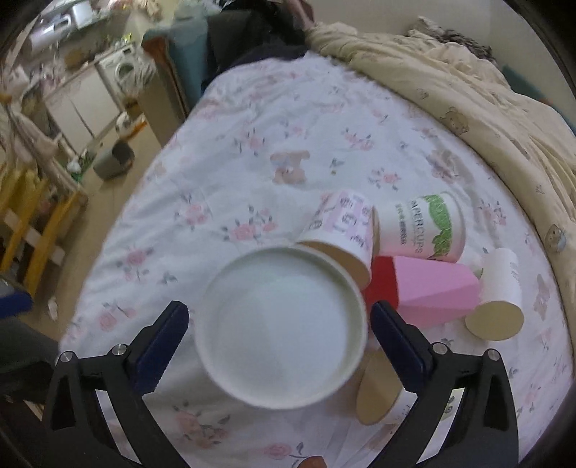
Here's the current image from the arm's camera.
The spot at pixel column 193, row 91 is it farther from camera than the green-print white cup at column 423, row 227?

Yes.

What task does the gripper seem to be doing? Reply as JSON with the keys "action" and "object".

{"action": "grasping", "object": "cup"}

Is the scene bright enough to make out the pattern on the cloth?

Yes, the lighting is bright enough for the floral pattern to be seen clearly.

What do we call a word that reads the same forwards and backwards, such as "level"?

It is called a palindrome.

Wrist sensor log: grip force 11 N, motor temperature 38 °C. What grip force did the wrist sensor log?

11 N

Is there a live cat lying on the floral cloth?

No, there isn't.

